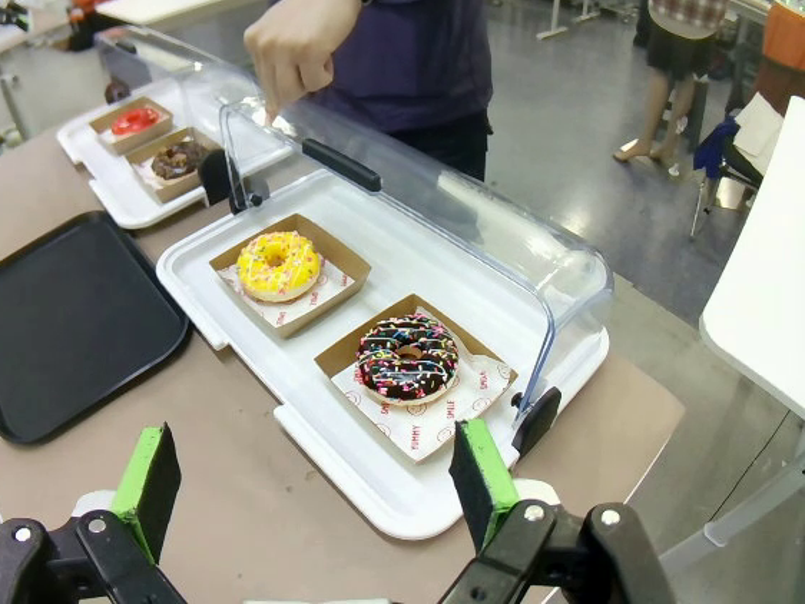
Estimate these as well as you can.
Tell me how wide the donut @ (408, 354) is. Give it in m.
About 0.090 m.

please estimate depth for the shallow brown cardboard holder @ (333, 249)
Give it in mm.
About 597 mm.

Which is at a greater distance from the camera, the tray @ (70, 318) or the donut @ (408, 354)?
The tray.

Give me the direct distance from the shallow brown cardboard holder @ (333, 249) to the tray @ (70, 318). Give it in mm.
About 336 mm.

